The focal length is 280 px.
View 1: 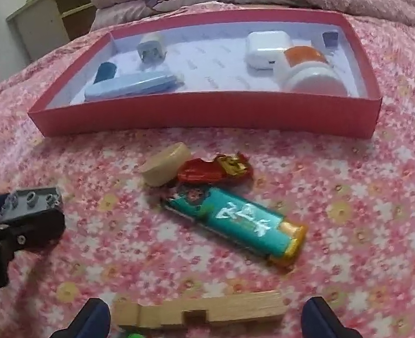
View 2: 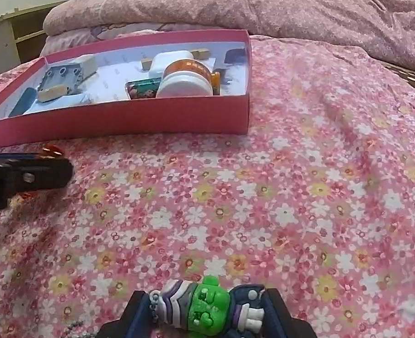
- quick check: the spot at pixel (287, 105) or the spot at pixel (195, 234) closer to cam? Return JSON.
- {"result": "spot at pixel (195, 234)"}
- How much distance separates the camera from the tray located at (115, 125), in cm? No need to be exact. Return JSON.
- {"result_cm": 21}
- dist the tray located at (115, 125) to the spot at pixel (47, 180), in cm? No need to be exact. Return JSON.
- {"result_cm": 7}
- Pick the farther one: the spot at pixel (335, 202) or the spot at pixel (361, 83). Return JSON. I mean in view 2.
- {"result": "spot at pixel (361, 83)"}
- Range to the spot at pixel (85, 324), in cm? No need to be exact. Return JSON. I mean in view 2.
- {"result_cm": 11}
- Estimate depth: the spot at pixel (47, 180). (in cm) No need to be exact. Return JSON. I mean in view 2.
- {"result_cm": 15}
